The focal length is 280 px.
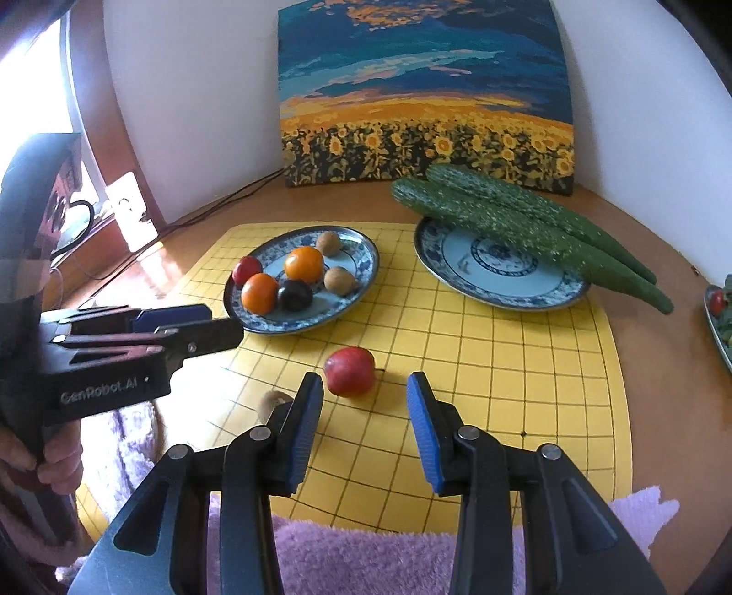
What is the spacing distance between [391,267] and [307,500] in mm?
201

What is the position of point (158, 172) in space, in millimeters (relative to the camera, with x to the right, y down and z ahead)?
(-423, -274, 411)

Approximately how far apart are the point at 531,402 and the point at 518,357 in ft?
0.12

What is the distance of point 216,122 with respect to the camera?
40.8cm

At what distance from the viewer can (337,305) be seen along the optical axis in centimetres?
22.3

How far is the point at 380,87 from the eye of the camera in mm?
341

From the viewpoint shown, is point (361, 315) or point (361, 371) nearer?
point (361, 371)

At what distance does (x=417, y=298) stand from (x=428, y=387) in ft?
0.41

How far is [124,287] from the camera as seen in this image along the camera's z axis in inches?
13.33

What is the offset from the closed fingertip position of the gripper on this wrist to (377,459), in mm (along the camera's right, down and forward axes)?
(5, 49, 13)

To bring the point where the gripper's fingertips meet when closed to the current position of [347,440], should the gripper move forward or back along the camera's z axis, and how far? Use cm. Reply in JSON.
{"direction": "forward", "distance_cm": 2.3}

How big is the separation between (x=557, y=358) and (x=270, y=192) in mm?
496

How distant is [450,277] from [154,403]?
0.27 meters

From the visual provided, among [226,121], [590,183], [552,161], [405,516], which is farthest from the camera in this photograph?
[226,121]

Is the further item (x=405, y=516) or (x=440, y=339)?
(x=440, y=339)

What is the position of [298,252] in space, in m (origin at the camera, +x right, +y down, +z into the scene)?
(-0.058, -0.047, 0.233)

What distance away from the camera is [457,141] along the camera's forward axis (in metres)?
0.35

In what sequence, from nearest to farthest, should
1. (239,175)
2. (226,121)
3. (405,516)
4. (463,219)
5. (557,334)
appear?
(405,516) < (557,334) < (463,219) < (226,121) < (239,175)

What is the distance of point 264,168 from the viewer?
50.7 cm

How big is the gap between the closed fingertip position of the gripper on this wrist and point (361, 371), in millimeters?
26

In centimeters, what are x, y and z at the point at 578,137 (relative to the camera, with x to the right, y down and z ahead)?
(36.4, -29.1, 31.4)

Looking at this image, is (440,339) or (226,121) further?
(226,121)

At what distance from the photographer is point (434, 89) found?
322 millimetres

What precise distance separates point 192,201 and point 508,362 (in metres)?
0.62

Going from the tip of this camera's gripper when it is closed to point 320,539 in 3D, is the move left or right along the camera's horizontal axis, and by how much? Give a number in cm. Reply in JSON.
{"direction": "left", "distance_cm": 2.3}

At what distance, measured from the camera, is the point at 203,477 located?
6.0cm

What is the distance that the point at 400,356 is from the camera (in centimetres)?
18.9
